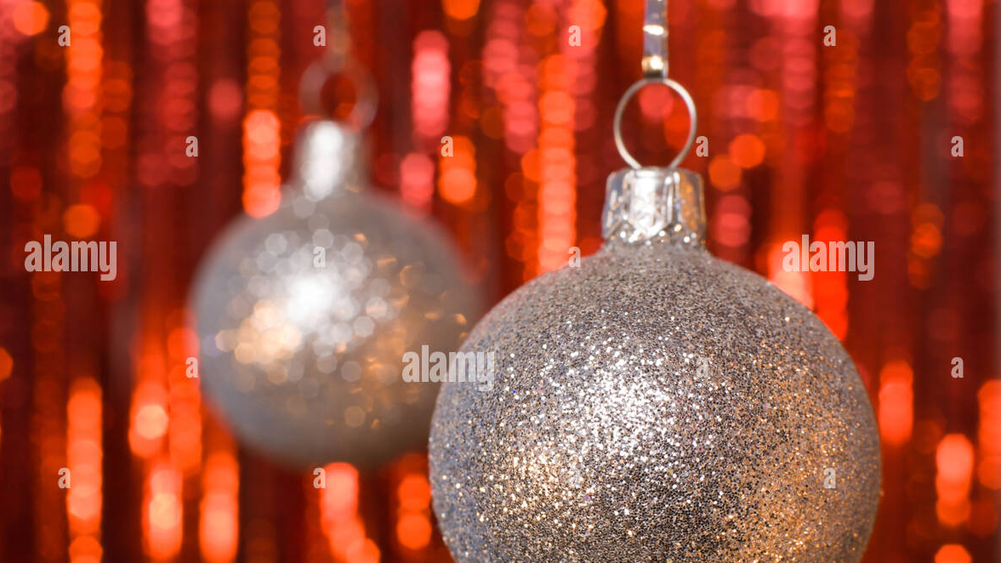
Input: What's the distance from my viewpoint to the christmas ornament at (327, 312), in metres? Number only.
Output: 0.275
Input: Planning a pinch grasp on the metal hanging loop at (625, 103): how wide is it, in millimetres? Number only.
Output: 13
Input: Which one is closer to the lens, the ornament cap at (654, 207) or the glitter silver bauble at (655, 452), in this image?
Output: glitter silver bauble
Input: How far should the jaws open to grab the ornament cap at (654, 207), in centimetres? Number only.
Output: 1.5
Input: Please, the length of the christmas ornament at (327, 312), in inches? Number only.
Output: 2.6
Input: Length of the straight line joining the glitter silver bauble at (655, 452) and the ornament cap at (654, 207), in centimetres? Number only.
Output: 5.3
